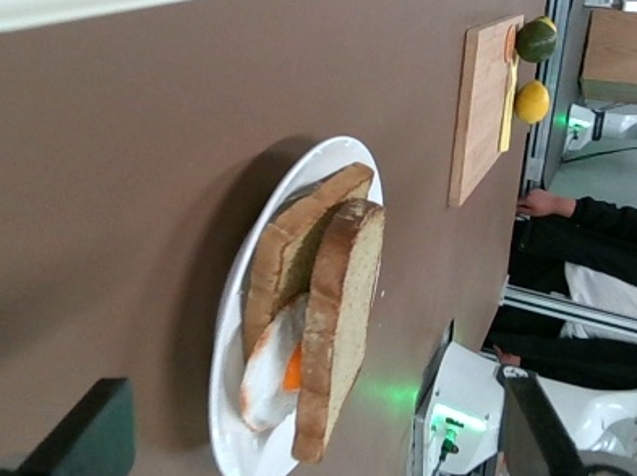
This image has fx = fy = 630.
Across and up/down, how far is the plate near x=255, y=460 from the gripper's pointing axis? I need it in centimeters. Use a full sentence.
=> To center the plate near x=255, y=460 on the tool axis, the gripper moves 5.3 cm to the left and 14.1 cm down.
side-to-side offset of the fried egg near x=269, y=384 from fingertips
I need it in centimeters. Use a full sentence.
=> The side offset from the fingertips to the fried egg near x=269, y=384 works out to 4.3 cm to the left.
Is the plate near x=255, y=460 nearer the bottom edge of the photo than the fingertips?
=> Yes.
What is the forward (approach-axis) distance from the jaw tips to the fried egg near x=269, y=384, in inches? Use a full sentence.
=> Looking down the gripper's axis, the fingertips are behind the fried egg near x=269, y=384 by 7.8 in.
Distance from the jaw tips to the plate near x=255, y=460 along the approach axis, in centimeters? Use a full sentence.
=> To be level with the plate near x=255, y=460, the gripper must still advance 20.0 cm.
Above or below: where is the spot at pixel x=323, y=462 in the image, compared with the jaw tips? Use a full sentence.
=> In the image, the spot at pixel x=323, y=462 is below the jaw tips.
